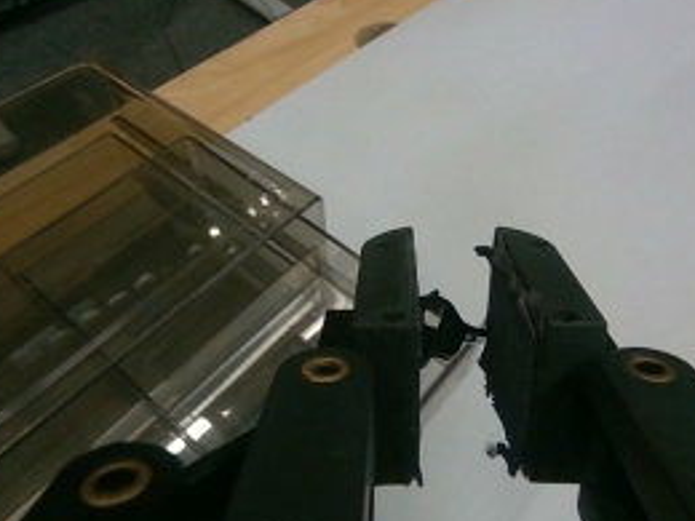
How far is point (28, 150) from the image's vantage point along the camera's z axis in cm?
25.2

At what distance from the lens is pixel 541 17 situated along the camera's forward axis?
44.2cm

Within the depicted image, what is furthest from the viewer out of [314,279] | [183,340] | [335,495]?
[314,279]

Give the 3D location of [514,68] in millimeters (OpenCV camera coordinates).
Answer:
(120, -138, 405)

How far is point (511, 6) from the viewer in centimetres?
45.2

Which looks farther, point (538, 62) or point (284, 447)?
point (538, 62)

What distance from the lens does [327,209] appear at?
33.6cm

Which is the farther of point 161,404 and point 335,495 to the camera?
point 161,404

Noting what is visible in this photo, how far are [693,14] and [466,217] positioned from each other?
293mm

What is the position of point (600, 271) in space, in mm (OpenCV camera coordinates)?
(135, 6, 299)

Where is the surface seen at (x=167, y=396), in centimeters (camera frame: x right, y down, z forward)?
(-5.8, 4.4, 19.4)

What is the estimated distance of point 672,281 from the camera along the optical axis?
29.3cm

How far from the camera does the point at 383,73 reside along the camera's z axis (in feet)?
1.334

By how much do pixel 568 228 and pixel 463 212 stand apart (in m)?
0.059

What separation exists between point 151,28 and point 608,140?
1.429m

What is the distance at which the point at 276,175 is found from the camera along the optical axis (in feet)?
0.669

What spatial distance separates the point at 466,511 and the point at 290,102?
0.276m

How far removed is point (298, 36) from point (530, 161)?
0.230 m

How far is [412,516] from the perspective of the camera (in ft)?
0.766

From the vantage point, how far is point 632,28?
43.0cm

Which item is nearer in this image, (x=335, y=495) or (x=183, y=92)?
(x=335, y=495)

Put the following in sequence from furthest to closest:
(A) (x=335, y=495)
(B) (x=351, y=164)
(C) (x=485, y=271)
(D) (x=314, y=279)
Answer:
(B) (x=351, y=164), (C) (x=485, y=271), (D) (x=314, y=279), (A) (x=335, y=495)

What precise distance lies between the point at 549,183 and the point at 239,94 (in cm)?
23.1
